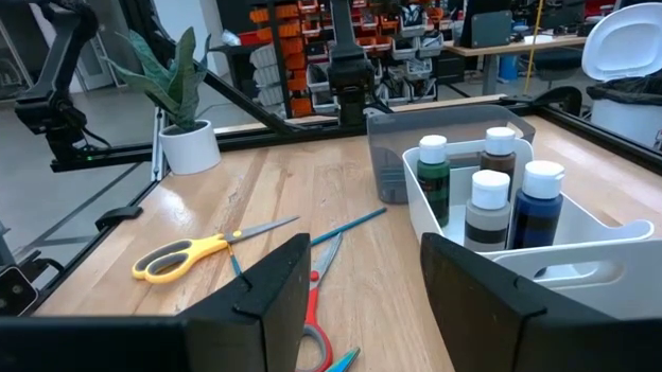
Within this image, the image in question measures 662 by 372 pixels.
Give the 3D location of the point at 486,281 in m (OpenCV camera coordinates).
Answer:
(0.032, 0.020, 0.071)

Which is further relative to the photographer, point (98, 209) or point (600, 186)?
point (98, 209)

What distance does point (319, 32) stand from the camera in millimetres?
2928

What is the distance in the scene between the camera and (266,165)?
2.019ft

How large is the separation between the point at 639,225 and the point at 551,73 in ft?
10.922

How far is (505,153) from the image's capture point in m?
0.347

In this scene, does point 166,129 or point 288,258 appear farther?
point 166,129

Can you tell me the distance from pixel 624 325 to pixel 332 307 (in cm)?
27.8

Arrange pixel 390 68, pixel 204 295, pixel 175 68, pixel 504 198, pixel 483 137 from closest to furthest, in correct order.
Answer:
pixel 504 198
pixel 204 295
pixel 483 137
pixel 175 68
pixel 390 68

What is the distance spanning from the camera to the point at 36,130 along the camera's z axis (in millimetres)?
656

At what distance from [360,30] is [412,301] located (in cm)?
222.5

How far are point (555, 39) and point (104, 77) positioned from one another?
19.132 feet

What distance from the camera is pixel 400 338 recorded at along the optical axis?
264mm

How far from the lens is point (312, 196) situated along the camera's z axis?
0.488 meters

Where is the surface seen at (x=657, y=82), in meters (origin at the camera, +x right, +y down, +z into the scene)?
(1.526, -0.486, 1.599)

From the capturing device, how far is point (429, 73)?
2270 mm

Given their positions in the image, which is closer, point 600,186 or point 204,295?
point 204,295

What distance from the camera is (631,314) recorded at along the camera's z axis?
23.7 centimetres

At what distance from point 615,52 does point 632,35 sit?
0.093m

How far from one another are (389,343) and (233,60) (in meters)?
3.502

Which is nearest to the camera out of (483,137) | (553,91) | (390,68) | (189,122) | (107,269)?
(107,269)

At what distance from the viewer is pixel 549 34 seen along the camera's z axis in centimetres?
238.6

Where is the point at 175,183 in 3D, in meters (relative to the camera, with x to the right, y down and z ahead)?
(-0.269, -0.004, 0.589)
